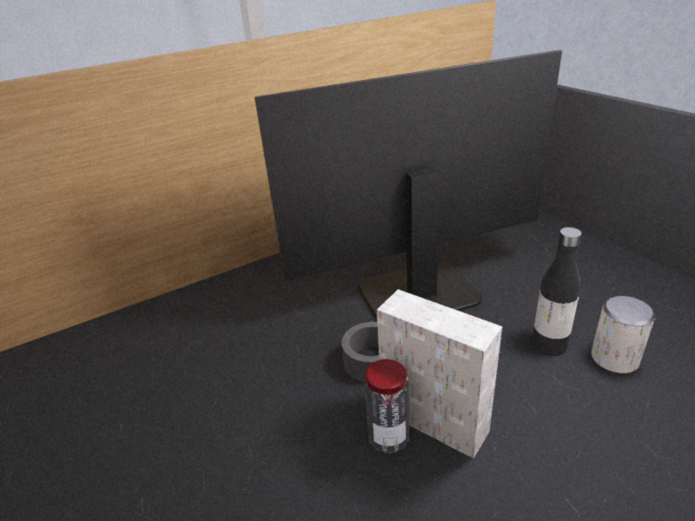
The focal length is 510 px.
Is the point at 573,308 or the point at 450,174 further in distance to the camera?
the point at 450,174

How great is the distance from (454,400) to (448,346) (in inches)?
3.69

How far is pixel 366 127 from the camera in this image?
32.83 inches

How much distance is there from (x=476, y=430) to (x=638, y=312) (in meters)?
0.338

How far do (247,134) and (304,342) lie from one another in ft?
1.491

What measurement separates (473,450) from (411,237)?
0.392 m

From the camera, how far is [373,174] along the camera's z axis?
2.894 feet

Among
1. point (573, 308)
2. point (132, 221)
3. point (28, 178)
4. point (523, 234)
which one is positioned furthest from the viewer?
point (523, 234)

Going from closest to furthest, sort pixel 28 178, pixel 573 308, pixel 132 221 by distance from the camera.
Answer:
pixel 573 308 → pixel 28 178 → pixel 132 221

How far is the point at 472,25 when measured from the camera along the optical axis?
124.6 cm

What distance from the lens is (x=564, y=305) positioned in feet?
2.695

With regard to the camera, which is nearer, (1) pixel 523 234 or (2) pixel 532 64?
(2) pixel 532 64

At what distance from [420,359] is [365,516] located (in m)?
0.216

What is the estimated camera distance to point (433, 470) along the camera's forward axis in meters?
0.712

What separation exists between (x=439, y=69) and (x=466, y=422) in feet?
1.800

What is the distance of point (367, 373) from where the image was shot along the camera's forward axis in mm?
689

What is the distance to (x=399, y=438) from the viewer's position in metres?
0.721

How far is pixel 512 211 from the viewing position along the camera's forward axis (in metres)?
1.024

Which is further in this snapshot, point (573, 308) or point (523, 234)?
point (523, 234)

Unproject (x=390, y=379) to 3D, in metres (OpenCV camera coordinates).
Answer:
(0.058, 0.159, 0.678)

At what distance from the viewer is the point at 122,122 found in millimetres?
932

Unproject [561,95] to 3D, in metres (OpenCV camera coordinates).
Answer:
(0.490, -0.377, 1.159)

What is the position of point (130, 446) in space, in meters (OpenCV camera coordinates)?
(-0.335, 0.288, 0.783)
